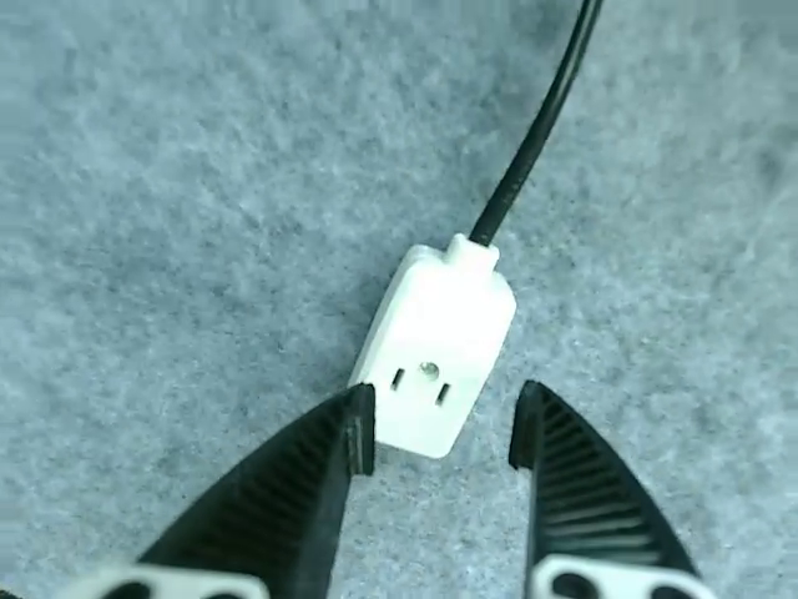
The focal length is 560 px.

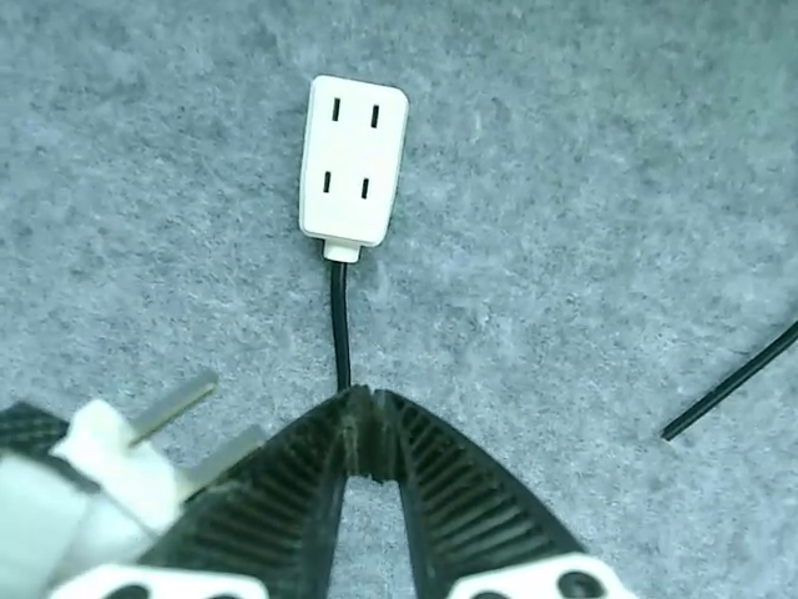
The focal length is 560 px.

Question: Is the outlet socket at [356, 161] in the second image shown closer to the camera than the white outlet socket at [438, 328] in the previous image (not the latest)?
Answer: no

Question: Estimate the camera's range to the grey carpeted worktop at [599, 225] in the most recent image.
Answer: 198mm

